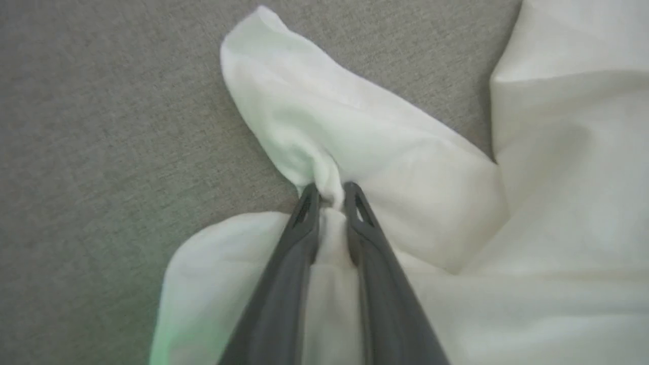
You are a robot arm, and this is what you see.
How much distance separates the camera from the surface at [206, 23]? Report lengths in centimeters. Digits only.
10.0
How far does the camera sit from the surface at [193, 20]? Report lengths in centimeters. Digits only.
9.9
distance from the surface at [193, 20] to the surface at [206, 23]? Report lengths in centimeters. Digits only.
0.5
